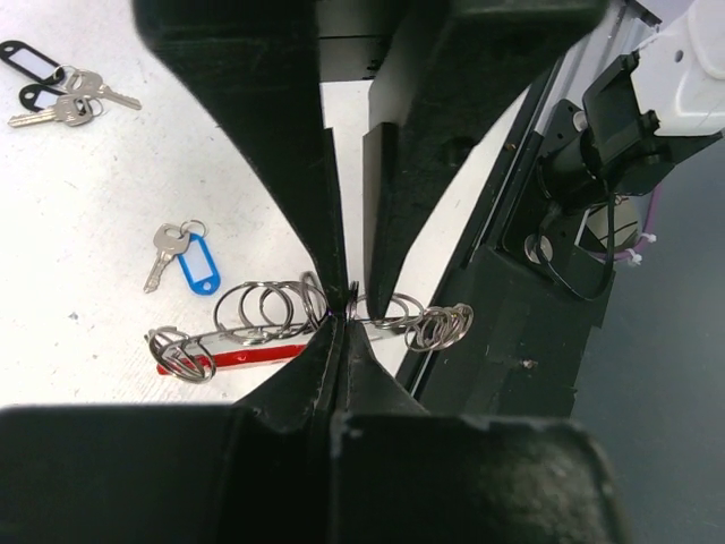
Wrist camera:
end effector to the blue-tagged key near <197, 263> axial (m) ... 0.132
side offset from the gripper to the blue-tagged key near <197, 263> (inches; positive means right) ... -4.6
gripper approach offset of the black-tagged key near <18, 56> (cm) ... 24.9
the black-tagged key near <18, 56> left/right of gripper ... left
